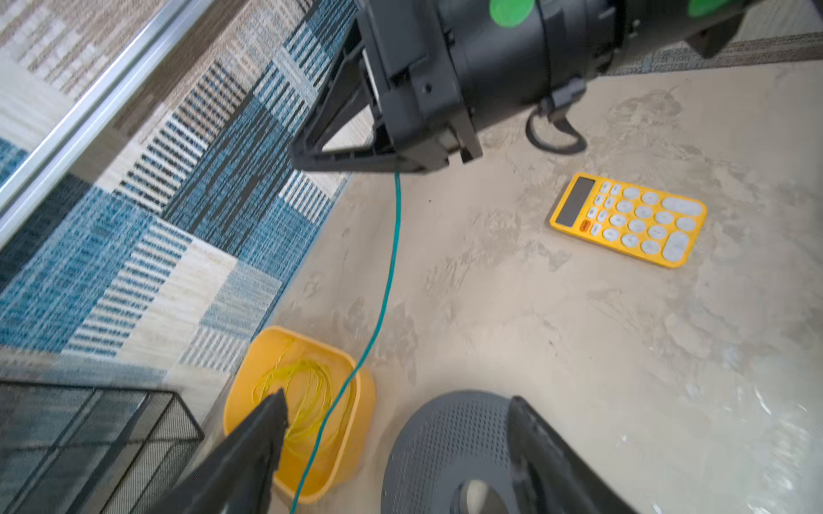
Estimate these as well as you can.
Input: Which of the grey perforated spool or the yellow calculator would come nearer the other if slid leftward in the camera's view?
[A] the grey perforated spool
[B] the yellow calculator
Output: B
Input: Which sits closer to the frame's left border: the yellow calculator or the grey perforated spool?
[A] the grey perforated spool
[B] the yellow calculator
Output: A
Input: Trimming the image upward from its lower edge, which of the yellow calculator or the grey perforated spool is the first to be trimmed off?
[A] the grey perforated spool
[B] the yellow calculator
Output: A
